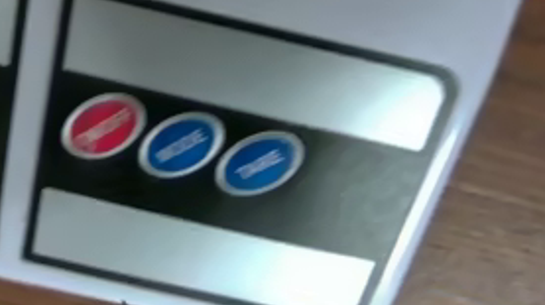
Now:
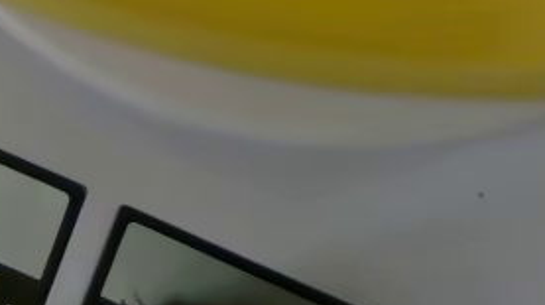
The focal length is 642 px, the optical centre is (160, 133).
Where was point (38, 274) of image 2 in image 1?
[5, 60]
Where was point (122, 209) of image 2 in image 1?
out of view
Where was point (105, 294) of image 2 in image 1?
[67, 66]
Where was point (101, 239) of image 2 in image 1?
[54, 16]
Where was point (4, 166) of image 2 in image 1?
out of view
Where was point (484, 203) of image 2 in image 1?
out of view
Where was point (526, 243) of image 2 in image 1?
out of view
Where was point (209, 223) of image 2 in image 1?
out of view
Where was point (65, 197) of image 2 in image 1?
out of view
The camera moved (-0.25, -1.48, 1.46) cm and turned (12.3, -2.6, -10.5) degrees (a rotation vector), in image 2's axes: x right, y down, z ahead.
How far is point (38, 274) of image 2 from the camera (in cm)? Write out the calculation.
In image 1: (5, 60)
Lens distortion: small
Without the rotation = (5, 60) rotated by (-12.3, 2.6, 10.5) degrees = (39, 174)
Disparity in y = 174 - 274 = -100 px
Pixels from centre = 174 - 133 = 41 px
Depth = (focal length × move down - pixels from centre × move ahead) / disparity = (642 × (-1.48) - 41 × 1.46) / (-100) = (-950.16 - 59.86) / (-100) = -1010.02 / (-100) = 10.1 cm
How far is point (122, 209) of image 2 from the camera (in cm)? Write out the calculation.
In image 1: out of view, so can't triangulate
Estimated depth ≈ 9.4 cm
